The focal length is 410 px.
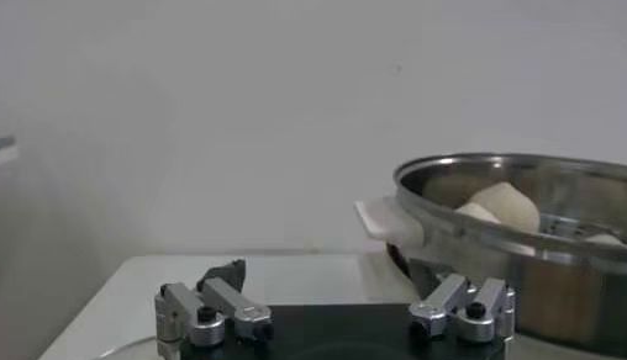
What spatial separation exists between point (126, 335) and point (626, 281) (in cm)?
50.3

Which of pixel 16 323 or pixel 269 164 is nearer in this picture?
pixel 269 164

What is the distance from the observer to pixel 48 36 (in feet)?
2.05

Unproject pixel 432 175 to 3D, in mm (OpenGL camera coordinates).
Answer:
(134, 5, -460)

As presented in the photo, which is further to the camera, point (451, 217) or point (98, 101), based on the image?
point (98, 101)

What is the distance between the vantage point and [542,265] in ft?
0.83

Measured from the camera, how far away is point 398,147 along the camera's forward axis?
0.69 m

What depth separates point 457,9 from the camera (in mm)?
636

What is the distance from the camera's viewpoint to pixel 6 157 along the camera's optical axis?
0.53 metres

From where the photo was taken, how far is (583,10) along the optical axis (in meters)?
0.65

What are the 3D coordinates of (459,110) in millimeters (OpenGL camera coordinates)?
(245, 117, -680)

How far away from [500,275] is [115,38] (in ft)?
2.08

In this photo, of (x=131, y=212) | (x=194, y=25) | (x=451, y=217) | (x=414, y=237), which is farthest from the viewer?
(x=131, y=212)

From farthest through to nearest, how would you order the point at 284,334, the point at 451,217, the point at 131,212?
the point at 131,212 > the point at 451,217 > the point at 284,334

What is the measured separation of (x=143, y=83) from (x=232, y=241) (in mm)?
307

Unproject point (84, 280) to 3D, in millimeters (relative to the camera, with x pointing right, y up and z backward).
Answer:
(-420, -184, -735)

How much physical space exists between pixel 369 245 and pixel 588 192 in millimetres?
363

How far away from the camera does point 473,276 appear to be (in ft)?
0.93

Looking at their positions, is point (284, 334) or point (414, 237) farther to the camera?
point (414, 237)

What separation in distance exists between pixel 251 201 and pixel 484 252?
489 mm

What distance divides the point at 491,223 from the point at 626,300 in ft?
0.27

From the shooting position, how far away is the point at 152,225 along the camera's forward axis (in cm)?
71.3

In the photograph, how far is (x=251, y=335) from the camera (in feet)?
0.51
